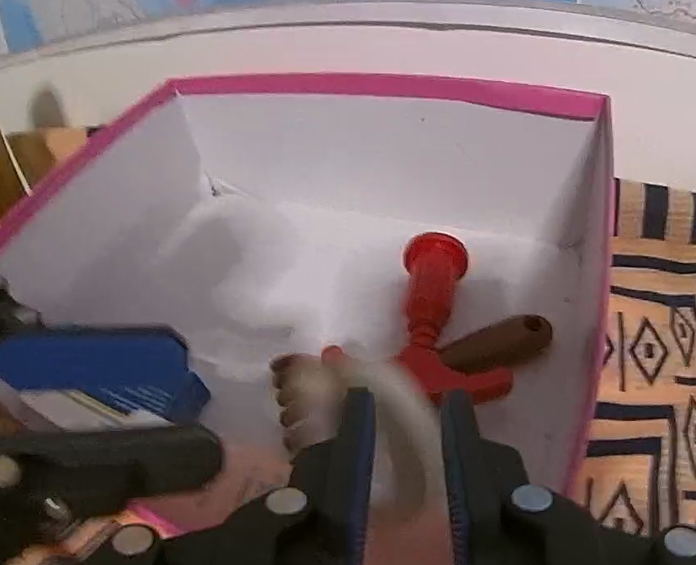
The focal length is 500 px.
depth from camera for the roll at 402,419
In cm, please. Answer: Roughly 12.2 cm from the viewpoint.
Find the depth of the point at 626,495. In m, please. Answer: Around 0.182 m.
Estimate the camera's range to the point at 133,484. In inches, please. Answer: 3.6 in.
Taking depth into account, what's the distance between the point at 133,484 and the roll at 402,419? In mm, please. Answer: 66 mm or so.
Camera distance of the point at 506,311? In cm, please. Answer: Roughly 26.3 cm from the viewpoint.
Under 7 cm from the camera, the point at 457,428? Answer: No
